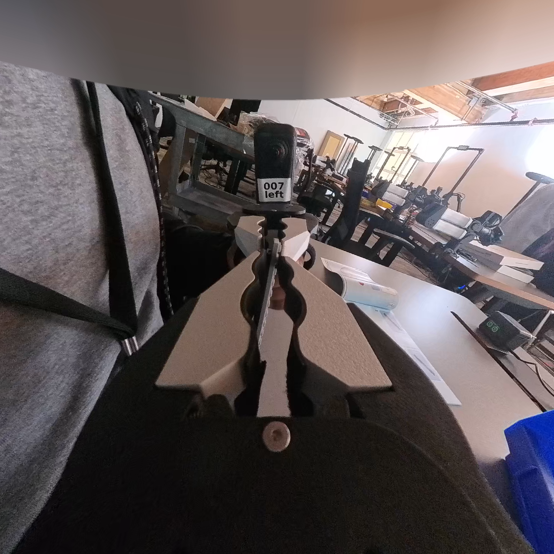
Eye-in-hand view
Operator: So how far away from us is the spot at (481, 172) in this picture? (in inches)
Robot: approximately 180.2 inches
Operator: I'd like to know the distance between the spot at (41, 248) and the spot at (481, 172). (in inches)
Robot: approximately 253.0 inches
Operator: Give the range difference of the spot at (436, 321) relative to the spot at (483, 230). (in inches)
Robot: approximately -28.0 inches
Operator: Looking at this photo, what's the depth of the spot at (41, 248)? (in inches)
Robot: approximately 4.2 inches
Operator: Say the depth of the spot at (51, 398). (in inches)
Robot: approximately 4.7 inches
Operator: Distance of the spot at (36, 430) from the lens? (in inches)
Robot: approximately 4.5 inches
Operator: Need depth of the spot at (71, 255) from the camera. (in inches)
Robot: approximately 4.8 inches
